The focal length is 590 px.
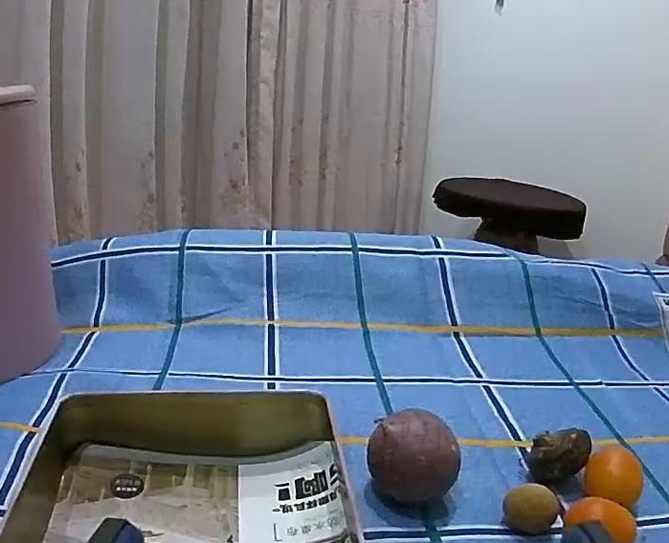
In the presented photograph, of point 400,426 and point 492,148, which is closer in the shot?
point 400,426

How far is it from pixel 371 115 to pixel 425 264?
6.116ft

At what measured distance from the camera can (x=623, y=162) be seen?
2460 millimetres

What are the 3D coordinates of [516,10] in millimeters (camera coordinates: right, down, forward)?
(826, -1253, 2480)

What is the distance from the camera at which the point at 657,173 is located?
2394mm

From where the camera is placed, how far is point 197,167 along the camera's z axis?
5.018 feet

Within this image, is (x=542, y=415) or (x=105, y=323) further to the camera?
(x=105, y=323)

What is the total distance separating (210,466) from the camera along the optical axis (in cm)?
31.4

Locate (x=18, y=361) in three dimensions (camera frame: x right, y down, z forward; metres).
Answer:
(-0.243, 0.061, 0.402)

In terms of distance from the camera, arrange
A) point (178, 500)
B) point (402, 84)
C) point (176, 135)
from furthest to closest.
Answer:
point (402, 84), point (176, 135), point (178, 500)

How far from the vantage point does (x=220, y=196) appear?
5.096ft

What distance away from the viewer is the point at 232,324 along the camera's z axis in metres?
0.484

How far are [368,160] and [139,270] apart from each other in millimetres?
1903

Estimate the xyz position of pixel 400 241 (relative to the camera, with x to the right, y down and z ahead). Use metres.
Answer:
(0.062, -0.029, 0.554)

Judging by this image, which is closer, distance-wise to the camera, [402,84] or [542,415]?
[542,415]

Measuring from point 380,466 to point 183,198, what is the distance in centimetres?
132.5

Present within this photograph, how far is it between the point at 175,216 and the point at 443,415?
1225mm

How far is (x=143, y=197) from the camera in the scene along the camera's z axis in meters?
1.357

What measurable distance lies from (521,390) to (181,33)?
49.43 inches

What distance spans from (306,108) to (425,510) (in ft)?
5.722

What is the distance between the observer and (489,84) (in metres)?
2.631

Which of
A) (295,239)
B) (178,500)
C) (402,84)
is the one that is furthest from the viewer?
(402,84)

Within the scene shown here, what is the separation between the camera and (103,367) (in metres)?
0.418
